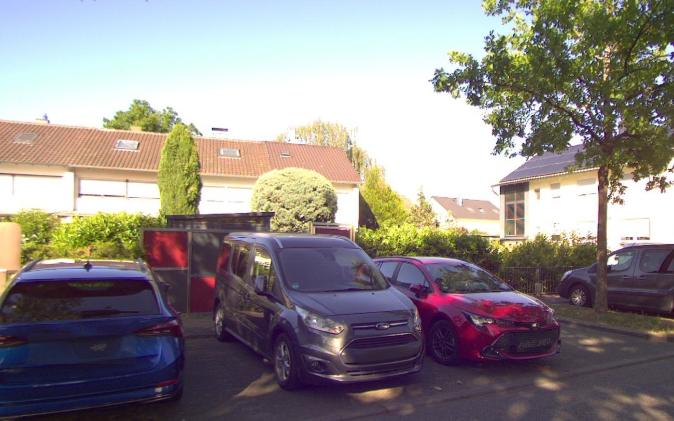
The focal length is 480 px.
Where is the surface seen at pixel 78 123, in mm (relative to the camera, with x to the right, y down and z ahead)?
(-14963, -4809, 29214)

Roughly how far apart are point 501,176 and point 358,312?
105 feet

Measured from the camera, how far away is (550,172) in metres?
30.5

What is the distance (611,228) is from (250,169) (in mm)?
21411

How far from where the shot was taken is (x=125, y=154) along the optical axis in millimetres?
26249

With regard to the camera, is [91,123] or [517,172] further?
[517,172]

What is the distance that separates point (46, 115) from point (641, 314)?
32161mm

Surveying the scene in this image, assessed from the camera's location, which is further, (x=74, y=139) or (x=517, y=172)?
(x=517, y=172)

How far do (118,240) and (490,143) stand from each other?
9.40 m

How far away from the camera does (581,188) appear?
96.6 feet

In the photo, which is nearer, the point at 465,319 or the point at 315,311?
the point at 315,311

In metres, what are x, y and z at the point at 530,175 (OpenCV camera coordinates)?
(13.32, -2.30, 32.03)

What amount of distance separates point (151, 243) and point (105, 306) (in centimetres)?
648

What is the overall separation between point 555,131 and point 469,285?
597 centimetres

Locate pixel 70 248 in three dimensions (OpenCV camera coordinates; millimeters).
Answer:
(-5249, 736, 9777)

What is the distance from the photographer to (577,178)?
29694mm

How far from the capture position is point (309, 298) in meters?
5.54

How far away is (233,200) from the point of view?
2713 centimetres

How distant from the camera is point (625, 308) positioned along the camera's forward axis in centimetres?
1050

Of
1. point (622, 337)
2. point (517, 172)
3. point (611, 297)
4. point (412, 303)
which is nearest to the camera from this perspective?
point (412, 303)

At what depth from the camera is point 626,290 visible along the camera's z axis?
11265 mm

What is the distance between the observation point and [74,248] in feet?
31.8

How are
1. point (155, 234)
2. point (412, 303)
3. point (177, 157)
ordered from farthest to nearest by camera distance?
point (177, 157), point (155, 234), point (412, 303)
